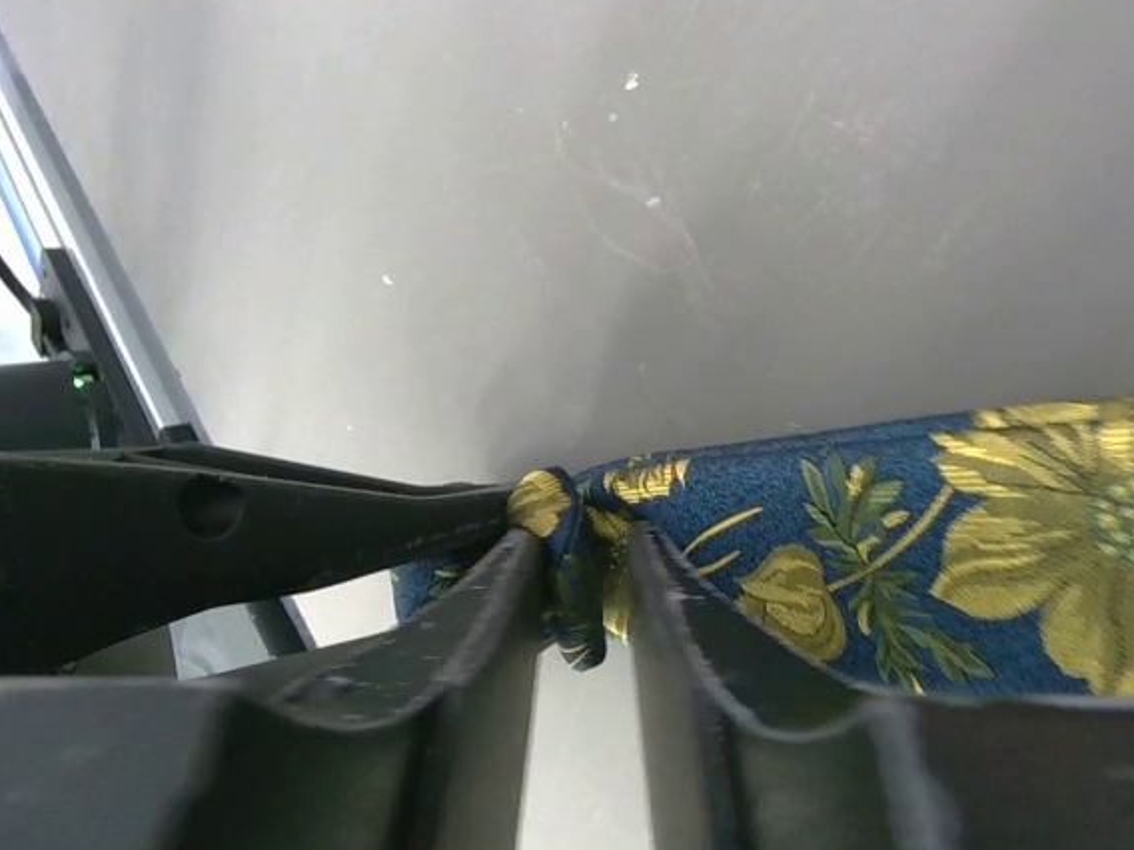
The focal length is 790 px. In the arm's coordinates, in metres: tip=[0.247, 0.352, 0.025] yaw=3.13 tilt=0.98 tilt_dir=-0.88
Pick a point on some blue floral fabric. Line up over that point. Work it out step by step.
Blue floral fabric: at (1027, 549)
Spot straight below the gripper: (619, 525)
Error right in the image ≈ 0.076 m
Error up in the image ≈ 0.017 m, after correcting for the viewing angle (in raw pixels, the point is below the landing spot)
Image right, in the arm's axes = (cos(yaw), sin(yaw)) = (cos(3.13), sin(3.13)) = (-1.000, 0.012)
Image up, in the arm's axes = (-sin(yaw), cos(yaw)) = (-0.012, -1.000)
Move = error right × image right + error up × image up = 0.076 × (-1.000, 0.012) + 0.017 × (-0.012, -1.000) = (-0.076, -0.016) m
Target = tip + move = (0.247, 0.352) + (-0.076, -0.016) = (0.171, 0.336) m
Length of the move = √((-0.076)² + (-0.016)²) = 0.078 m
Lined up before the move (within 0.02 m)? 0.078 ≥ 0.02, so no
